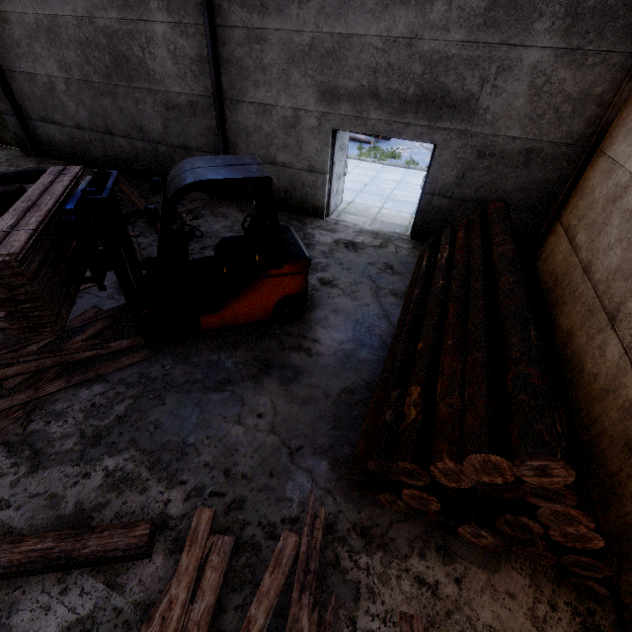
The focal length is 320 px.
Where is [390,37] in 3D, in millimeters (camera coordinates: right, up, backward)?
(1415, 5293, -5996)

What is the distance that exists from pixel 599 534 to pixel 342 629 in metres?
2.15

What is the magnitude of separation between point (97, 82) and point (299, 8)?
6386 mm

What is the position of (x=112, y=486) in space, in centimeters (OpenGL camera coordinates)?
(-212, -177, -329)

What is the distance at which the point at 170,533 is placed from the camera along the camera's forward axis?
3.01 meters

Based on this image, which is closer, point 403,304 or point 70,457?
point 70,457

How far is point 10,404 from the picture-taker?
12.5ft

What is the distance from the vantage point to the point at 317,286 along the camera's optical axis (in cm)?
626

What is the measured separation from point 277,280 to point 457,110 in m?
5.14

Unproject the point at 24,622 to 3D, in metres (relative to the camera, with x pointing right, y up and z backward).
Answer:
(-2.31, -2.43, -2.50)

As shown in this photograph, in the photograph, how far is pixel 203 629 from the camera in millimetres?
2477

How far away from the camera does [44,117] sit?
10.3 metres

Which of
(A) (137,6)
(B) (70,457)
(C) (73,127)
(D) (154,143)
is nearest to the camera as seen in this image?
(B) (70,457)

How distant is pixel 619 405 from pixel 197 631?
15.1 ft

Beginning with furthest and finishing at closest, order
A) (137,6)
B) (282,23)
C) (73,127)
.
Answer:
1. (73,127)
2. (137,6)
3. (282,23)

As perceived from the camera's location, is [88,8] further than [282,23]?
Yes

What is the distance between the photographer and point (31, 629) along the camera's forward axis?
2.47 m

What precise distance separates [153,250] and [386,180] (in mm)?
8985

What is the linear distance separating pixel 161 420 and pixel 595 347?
564cm

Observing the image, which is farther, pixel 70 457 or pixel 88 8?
pixel 88 8

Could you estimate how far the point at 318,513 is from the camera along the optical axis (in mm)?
3170

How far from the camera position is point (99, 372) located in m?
4.28

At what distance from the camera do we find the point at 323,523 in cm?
311
